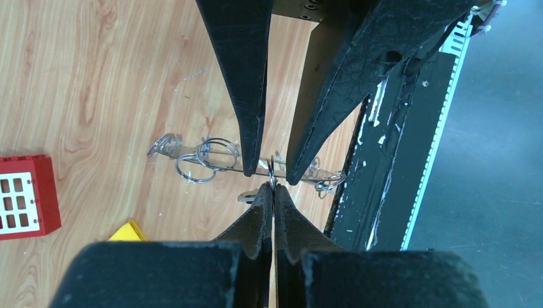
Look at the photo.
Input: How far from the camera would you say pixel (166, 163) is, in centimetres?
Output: Around 38.1 cm.
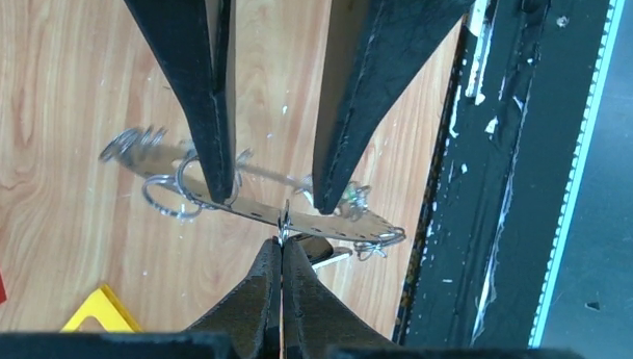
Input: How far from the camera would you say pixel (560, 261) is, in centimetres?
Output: Around 43.0 cm.
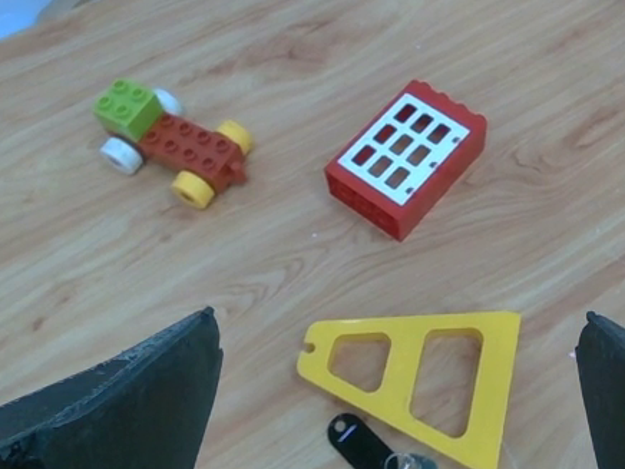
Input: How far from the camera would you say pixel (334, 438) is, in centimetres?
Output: Around 35.7 cm.
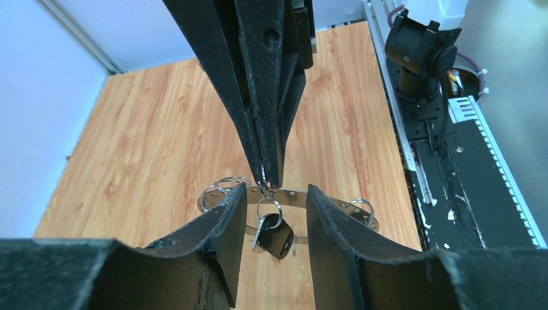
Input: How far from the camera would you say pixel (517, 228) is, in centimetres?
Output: Around 35.0 cm.
